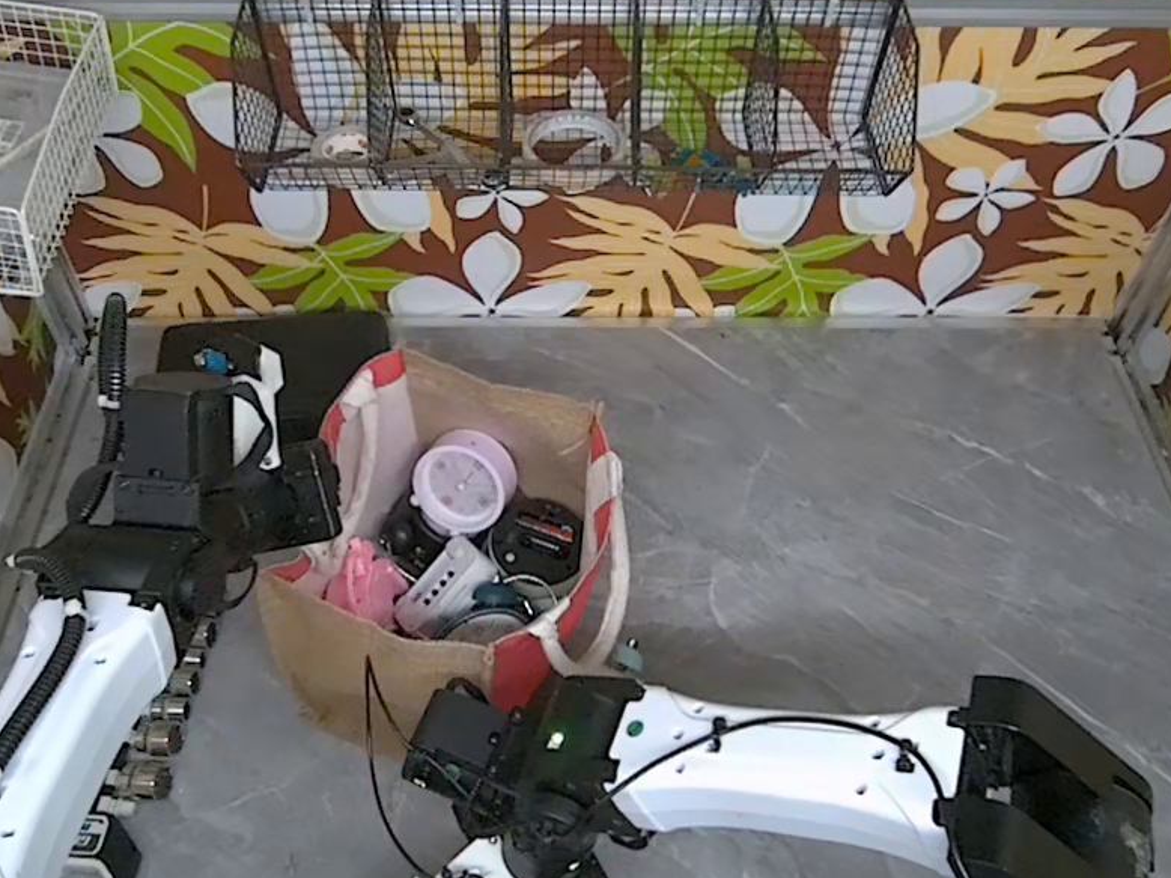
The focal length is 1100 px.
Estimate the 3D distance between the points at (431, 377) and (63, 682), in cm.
42.6
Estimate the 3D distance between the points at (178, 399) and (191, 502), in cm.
5.8
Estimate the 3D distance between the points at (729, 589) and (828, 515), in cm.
13.0
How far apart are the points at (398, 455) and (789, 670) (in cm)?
38.9
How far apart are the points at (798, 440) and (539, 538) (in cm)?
33.9
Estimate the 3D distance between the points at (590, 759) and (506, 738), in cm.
8.6
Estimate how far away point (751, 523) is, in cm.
106.4
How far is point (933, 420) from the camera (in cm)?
114.8
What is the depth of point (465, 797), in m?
0.648
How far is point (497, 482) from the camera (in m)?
0.927
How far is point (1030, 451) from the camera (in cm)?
112.3
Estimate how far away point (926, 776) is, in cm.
49.2
